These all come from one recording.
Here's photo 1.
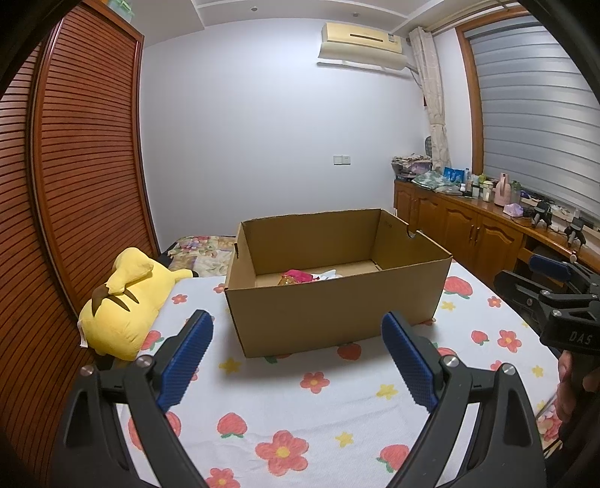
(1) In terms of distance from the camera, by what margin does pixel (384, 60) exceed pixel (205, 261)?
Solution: Approximately 0.38 m.
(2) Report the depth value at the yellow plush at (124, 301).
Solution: Approximately 0.48 m.
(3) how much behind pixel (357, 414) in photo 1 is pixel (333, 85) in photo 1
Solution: Approximately 1.53 m.
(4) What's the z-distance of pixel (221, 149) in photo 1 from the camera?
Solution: Approximately 1.85 m.
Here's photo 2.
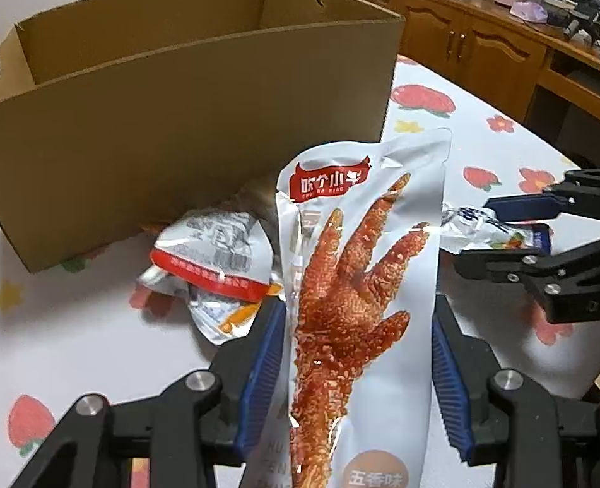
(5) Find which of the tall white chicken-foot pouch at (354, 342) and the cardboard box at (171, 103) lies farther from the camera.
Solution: The cardboard box.
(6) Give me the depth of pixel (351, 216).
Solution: Approximately 0.14 m.
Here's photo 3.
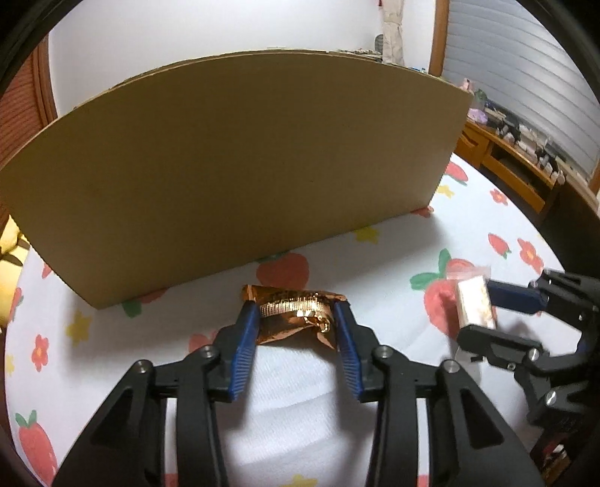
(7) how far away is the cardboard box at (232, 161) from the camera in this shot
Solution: Approximately 0.09 m.
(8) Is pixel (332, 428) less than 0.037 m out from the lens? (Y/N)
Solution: N.
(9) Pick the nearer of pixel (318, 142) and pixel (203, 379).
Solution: Pixel (203, 379).
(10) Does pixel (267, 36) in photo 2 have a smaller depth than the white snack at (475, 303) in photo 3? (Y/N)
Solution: N.
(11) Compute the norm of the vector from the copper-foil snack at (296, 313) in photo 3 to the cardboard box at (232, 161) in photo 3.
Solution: Approximately 0.08 m.
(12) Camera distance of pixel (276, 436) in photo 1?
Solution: Approximately 0.19 m.
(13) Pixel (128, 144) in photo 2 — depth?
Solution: Approximately 0.20 m.
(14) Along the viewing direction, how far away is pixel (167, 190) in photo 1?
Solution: Approximately 1.90 m.
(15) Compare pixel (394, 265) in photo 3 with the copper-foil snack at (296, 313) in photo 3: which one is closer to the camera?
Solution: The copper-foil snack at (296, 313) in photo 3.
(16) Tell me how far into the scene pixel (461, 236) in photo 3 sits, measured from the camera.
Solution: Approximately 0.18 m.
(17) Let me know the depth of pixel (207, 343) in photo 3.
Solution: Approximately 0.11 m.
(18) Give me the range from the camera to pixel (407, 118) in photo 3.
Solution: Approximately 0.10 m.
